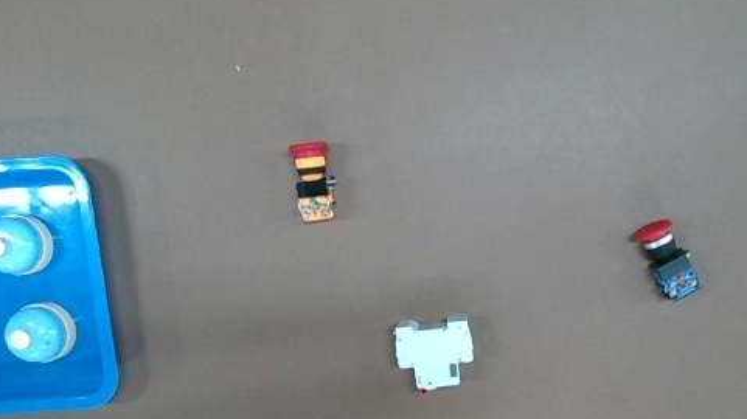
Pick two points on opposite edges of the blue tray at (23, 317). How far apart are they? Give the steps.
Real span ~ 26.0 cm
Edge pixels: (15, 158), (29, 409)
Span in pixels = sqrt((29 - 15)**2 + (409 - 158)**2) = 251 px
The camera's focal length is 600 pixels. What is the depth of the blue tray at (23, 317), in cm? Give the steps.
Depth = focal length * real span / span in pixels = 600 * 26.0 / 251 = 62.2 cm
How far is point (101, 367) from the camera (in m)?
0.65
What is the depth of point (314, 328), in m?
0.65
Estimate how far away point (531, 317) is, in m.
0.64
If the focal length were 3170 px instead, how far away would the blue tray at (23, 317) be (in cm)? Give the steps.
Depth = focal length * real span / span in pixels = 3170 * 26.0 / 251 = 328.4 cm
